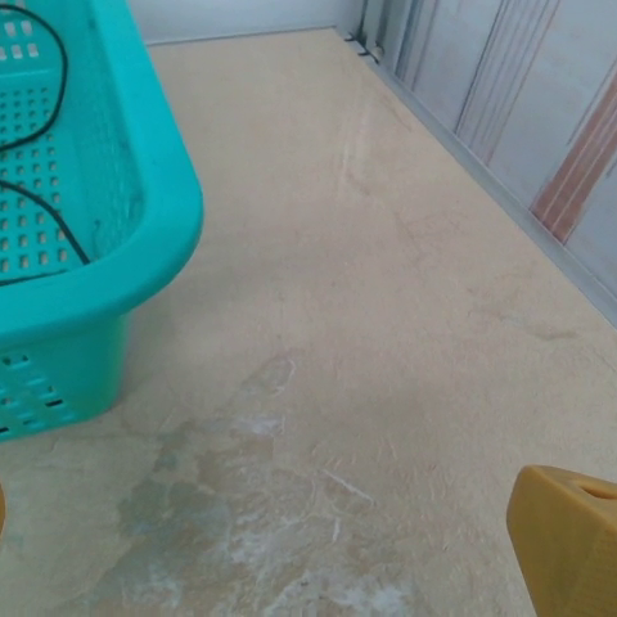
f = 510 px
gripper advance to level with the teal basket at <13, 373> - 4.4cm
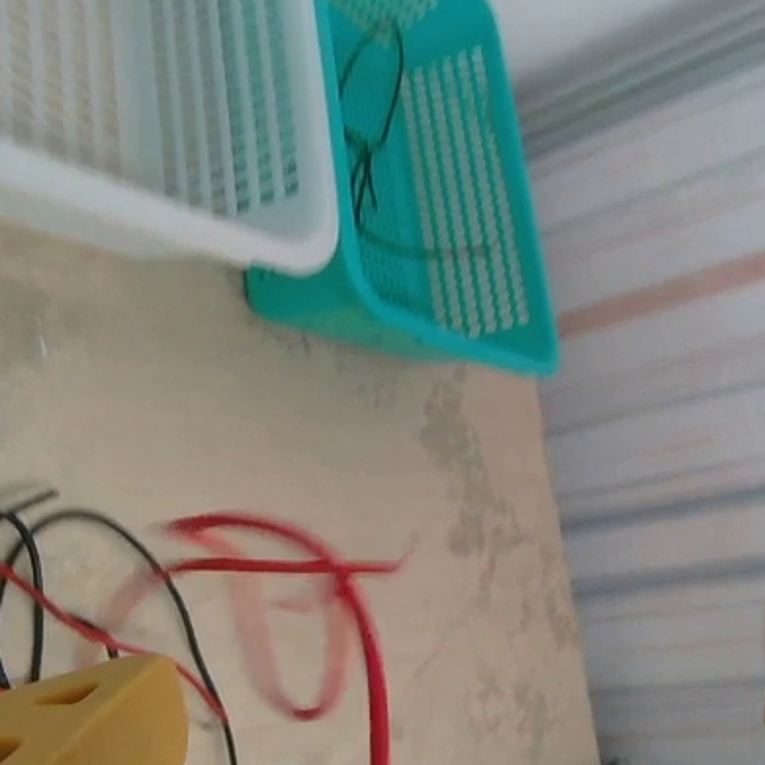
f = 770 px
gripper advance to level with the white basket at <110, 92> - 36.3cm
